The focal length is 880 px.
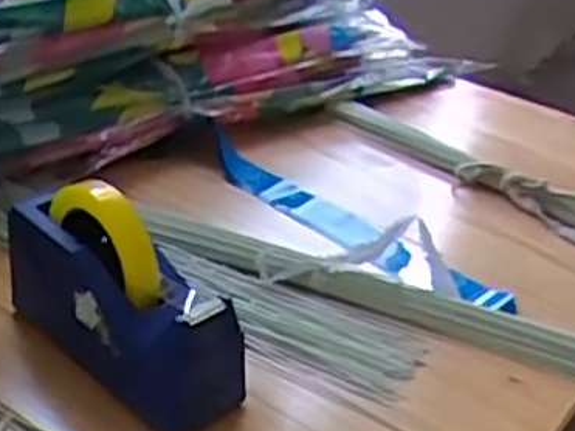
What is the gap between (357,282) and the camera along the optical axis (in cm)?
74.4

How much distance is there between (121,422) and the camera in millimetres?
629

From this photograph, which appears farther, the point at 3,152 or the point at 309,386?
the point at 3,152

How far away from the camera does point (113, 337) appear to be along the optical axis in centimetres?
60.9

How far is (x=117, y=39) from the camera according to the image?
2.987 feet

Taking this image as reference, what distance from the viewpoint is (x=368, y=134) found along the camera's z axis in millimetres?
1003

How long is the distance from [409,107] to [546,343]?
1.574 feet

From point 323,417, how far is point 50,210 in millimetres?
252

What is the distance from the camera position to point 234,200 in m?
0.876

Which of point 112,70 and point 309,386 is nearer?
point 309,386

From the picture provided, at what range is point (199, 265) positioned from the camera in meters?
0.768

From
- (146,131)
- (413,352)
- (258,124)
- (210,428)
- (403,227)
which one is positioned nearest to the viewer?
(210,428)

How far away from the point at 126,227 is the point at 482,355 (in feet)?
0.987

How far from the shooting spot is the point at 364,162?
3.181 feet

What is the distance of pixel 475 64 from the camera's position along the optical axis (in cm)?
111.8

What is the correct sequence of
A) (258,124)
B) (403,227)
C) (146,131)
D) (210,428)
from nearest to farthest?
(210,428) < (403,227) < (146,131) < (258,124)

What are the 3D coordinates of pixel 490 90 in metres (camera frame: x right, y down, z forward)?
(0.253, -0.156, 1.096)

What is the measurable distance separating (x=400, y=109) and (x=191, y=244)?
422 millimetres

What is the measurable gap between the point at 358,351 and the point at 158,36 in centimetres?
43.7

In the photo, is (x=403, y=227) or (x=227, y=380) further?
(x=403, y=227)

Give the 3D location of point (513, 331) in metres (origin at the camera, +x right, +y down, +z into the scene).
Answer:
(0.183, 0.094, 0.709)

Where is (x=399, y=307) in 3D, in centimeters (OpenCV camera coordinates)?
(9.3, 7.7, 72.9)

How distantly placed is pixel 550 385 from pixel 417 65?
0.550 metres
